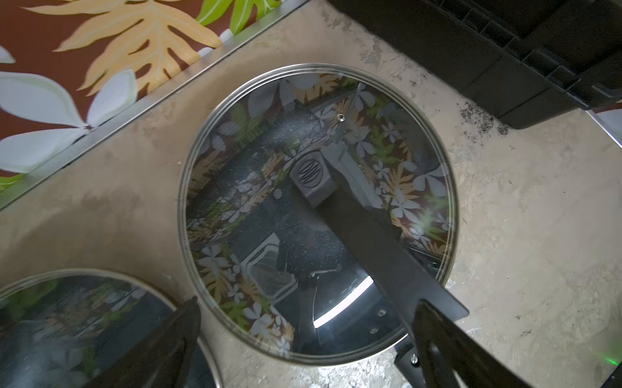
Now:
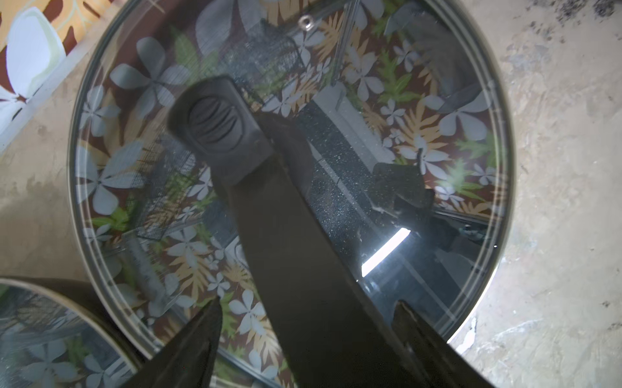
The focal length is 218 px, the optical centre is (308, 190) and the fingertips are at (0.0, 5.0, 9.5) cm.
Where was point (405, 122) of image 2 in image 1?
[389, 177]
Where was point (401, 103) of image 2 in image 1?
[387, 164]
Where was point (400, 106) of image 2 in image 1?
[386, 166]
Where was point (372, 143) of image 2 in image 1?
[368, 190]
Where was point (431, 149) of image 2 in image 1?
[407, 199]
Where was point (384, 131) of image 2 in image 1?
[376, 182]
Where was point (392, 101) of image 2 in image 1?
[381, 161]
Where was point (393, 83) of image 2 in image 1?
[382, 149]
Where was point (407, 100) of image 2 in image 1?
[391, 162]
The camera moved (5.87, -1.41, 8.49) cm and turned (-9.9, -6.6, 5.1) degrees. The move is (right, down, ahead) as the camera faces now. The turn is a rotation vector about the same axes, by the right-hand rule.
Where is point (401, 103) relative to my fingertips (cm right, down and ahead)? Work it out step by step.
Match in image 1: (387, 164)
Lens distortion: small, but non-square pixels can throw off triangulation
Depth by eye ≈ 21.6 cm
Right of the camera ≈ 9.2 cm
Down from the camera ≈ -8.1 cm
Offset = (right, down, depth) − fingertips = (9.2, -8.1, 21.6) − (0.0, 5.0, 9.5) = (9.2, -13.1, 12.1) cm
Between the fingers? no
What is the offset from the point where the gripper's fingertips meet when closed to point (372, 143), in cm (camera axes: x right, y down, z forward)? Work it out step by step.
Match in image 1: (368, 190)
Lens distortion: small
With the camera's turn undone = (368, 190) rotated by (9.9, 6.6, -5.1) degrees = (395, 144)
Shift in x = 395 − 372 = 23 px
Pixels from centre = 395 − 308 = 87 px
Depth = (focal length × move right − pixels from centre × move ahead) / shift = (218 × 5.87 − 87 × 8.49) / 23 = (1279.66 − 738.63) / 23 = 541.03 / 23 = 23.5 cm
Right of the camera ≈ 6.9 cm
Down from the camera ≈ -4.7 cm
Offset = (right, down, depth) − fingertips = (6.9, -4.7, 23.5) − (0.0, 5.0, 9.5) = (6.9, -9.7, 14.0) cm
Between the fingers? no
